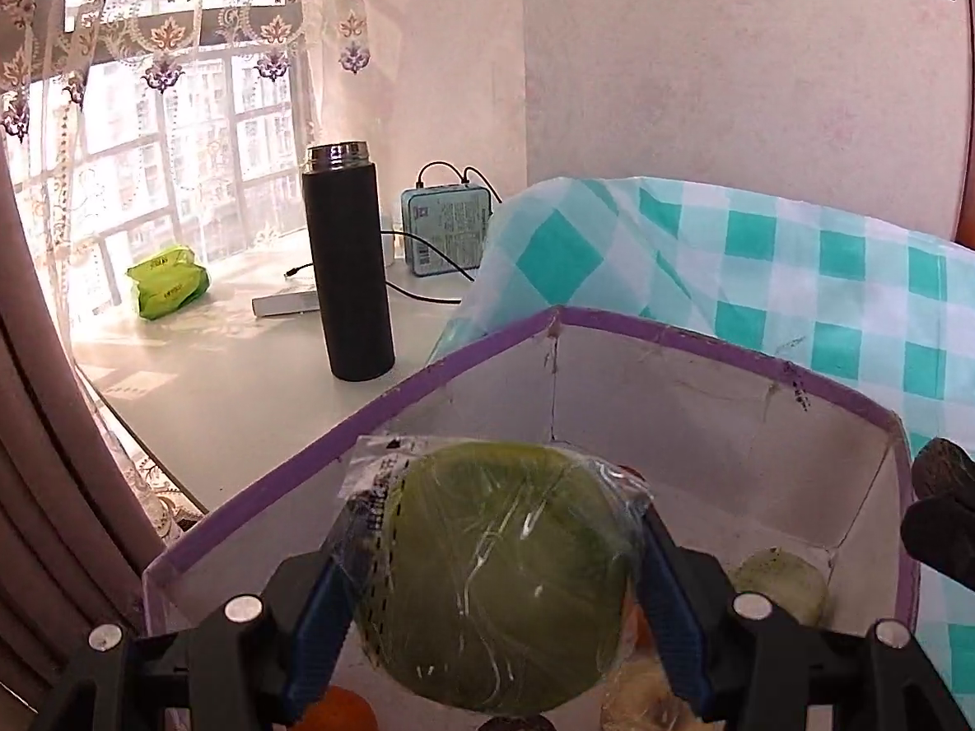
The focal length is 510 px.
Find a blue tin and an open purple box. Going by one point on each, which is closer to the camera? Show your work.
Blue tin: pixel (440, 237), depth ≈ 69.8 cm
Open purple box: pixel (713, 349), depth ≈ 29.9 cm
Depths: 29.9 < 69.8
Answer: open purple box
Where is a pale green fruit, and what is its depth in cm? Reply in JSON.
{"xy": [783, 581], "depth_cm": 23.3}
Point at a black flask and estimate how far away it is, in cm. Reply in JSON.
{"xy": [346, 261], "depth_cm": 41.0}
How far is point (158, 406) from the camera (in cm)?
43.2
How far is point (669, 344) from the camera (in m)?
0.32
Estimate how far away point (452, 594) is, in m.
0.09
